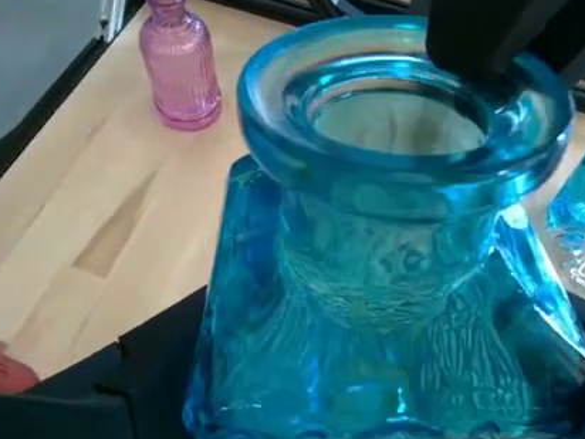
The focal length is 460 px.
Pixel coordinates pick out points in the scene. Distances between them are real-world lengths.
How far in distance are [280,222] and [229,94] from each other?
43.4 cm

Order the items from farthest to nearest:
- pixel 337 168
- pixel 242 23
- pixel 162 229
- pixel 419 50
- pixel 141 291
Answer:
pixel 242 23 > pixel 162 229 > pixel 141 291 > pixel 419 50 > pixel 337 168

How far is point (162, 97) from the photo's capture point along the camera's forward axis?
439mm

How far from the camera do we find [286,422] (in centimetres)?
6.9

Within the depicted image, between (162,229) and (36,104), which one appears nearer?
(162,229)

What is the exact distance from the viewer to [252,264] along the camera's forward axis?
0.269ft

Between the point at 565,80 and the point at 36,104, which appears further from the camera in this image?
the point at 36,104

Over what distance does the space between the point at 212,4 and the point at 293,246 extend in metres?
0.556

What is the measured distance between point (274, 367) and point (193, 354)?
0.016m

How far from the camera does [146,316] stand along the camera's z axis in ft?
1.233

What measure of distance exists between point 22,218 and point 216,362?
15.95 inches

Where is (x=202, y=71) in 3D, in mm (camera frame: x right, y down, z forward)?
(-80, -133, 424)

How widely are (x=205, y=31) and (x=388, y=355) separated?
392 mm

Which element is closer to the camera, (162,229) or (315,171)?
(315,171)

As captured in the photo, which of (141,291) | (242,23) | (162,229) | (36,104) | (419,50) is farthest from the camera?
(242,23)

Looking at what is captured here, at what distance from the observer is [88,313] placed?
37.5 cm

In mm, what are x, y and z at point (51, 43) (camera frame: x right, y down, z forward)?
(-826, -607, 1646)

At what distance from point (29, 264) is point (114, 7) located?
0.295m

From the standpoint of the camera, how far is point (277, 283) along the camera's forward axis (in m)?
0.077

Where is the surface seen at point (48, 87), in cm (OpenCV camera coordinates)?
(-24.5, -13.3, 48.3)

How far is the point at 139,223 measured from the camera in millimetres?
415

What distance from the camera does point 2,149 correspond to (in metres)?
0.444

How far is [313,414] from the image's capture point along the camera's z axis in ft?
0.226
